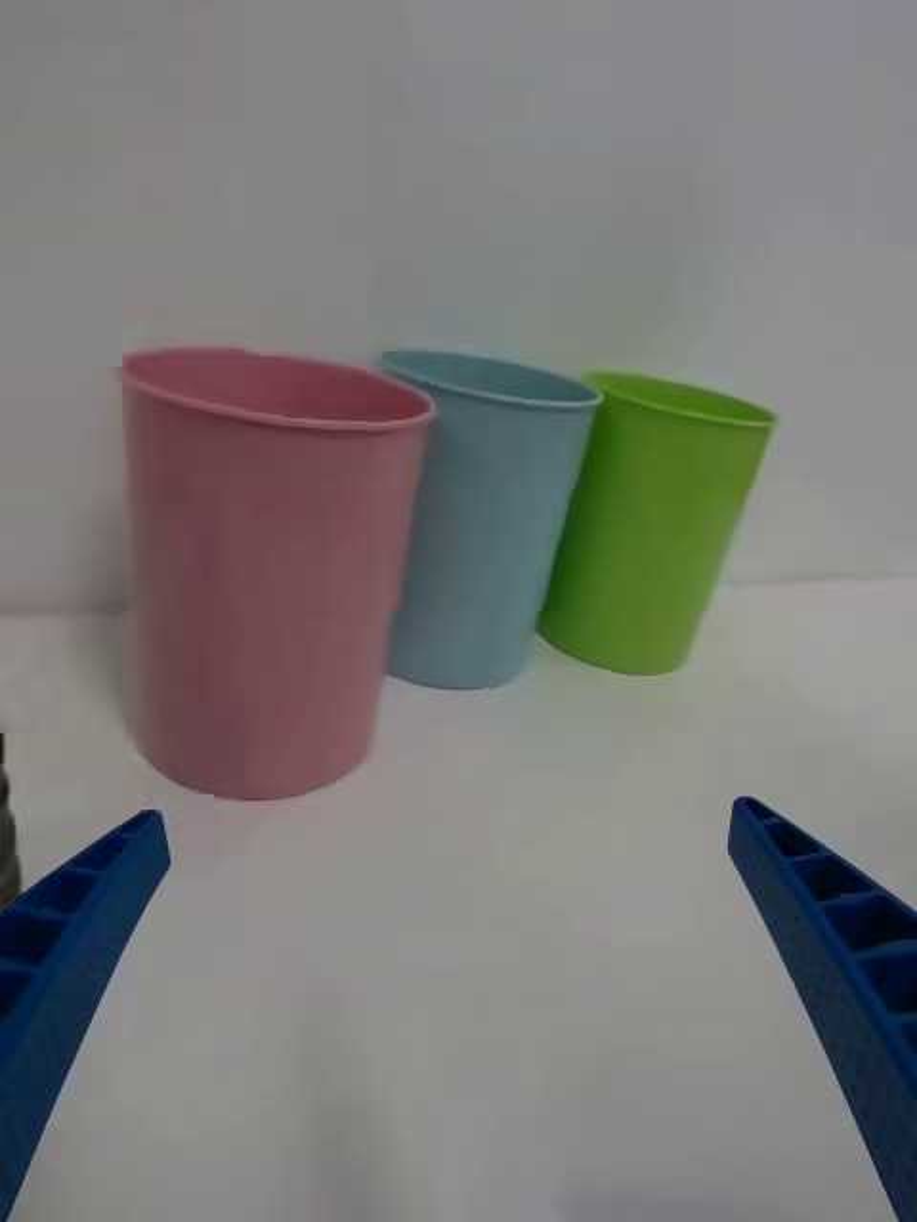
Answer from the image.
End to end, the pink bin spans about 0.263 meters.
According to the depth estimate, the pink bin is 0.352 meters from the camera.
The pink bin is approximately 0.143 meters in width.
